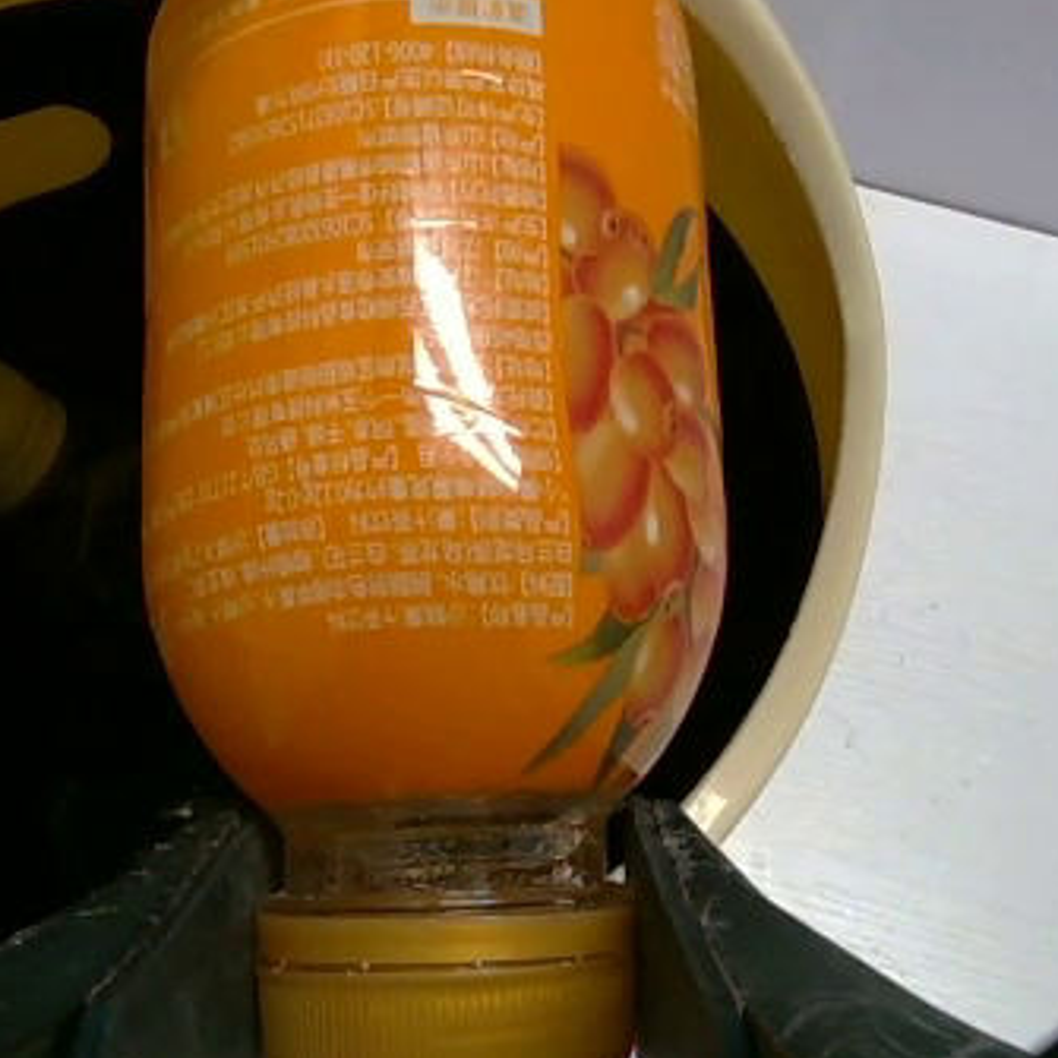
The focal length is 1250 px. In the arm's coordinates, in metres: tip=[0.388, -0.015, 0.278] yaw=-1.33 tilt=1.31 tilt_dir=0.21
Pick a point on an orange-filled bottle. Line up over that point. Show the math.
Orange-filled bottle: at (434, 481)
Where the gripper would land: (452, 823)
Offset right in the image ≈ -0.004 m
Offset up in the image ≈ 0.021 m
Image right, in the arm's axes = (cos(yaw), sin(yaw)) = (cos(-1.33), sin(-1.33)) = (0.238, -0.971)
Image up, in the arm's axes = (-sin(yaw), cos(yaw)) = (0.971, 0.238)
Move = offset right * image right + offset up * image up = -0.004 * (0.238, -0.971) + 0.021 * (0.971, 0.238) = (0.019, 0.009) m
Goal = tip + move = (0.388, -0.015) + (0.019, 0.009) = (0.407, -0.006) m
Length of the move = sqrt(0.019^2 + 0.009^2) = 0.021 m
Lined up before moving (within 0.02 m)? 0.021 >= 0.02, so no
